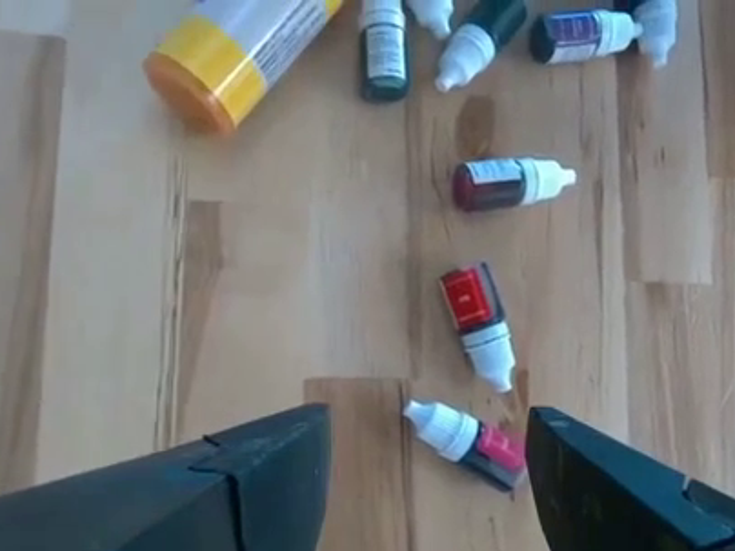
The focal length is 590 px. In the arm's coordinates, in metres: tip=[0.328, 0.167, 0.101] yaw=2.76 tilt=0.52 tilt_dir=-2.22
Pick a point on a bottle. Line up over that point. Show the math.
Bottle: pixel (468, 442)
Where the gripper would land: (360, 421)
Error right in the picture ≈ 0.037 m
Error up in the picture ≈ -0.007 m
Picture right, in the arm's axes = (cos(yaw), sin(yaw)) = (cos(2.76), sin(2.76)) = (-0.928, 0.372)
Picture up, in the arm's axes = (-sin(yaw), cos(yaw)) = (-0.372, -0.928)
Move = error right * picture right + error up * picture up = 0.037 * (-0.928, 0.372) + (-0.007) * (-0.372, -0.928) = (-0.032, 0.020) m
New position = tip + move = (0.328, 0.167) + (-0.032, 0.020) = (0.296, 0.187) m
Length of the move = sqrt((-0.032)^2 + 0.020^2) = 0.038 m
Lined up before the move (within 0.02 m)? 0.038 >= 0.02, so no
